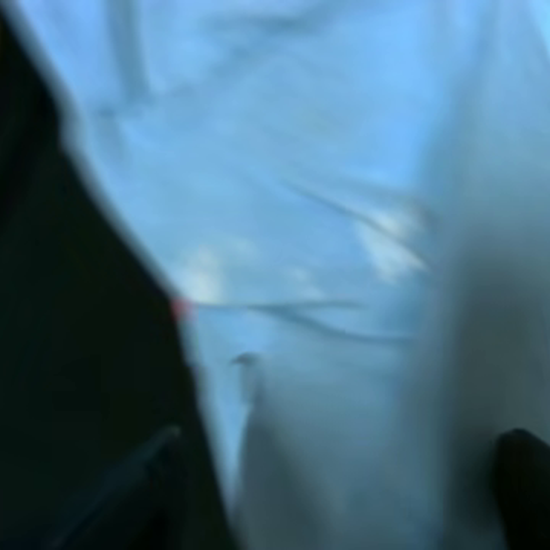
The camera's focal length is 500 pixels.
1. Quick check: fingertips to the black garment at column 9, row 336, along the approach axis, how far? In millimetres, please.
Around 53 mm forward.
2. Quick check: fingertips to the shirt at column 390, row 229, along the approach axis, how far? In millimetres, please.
Around 47 mm forward.
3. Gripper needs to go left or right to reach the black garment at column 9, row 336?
I'm going with left.
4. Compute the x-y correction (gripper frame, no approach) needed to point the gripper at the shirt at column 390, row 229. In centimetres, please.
It's 1.2 cm to the right and 2.9 cm up in the gripper's frame.
